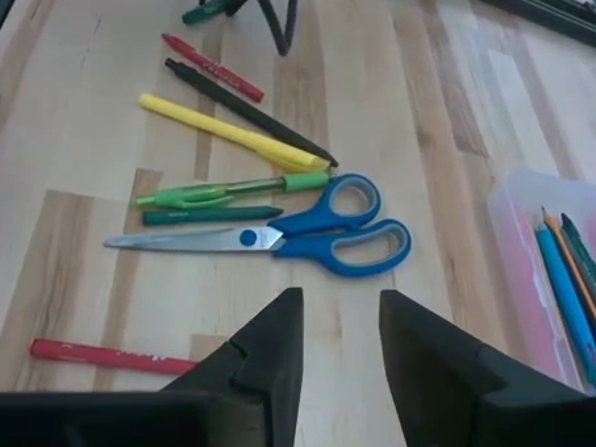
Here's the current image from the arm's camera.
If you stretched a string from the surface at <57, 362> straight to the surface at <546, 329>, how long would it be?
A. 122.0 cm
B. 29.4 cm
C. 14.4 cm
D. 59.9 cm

B

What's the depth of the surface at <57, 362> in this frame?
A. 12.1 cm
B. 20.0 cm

B

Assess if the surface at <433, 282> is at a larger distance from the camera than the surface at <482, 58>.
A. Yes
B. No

B

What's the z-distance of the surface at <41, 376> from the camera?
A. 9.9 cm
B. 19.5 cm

B

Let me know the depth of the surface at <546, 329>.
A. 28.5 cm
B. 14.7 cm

A

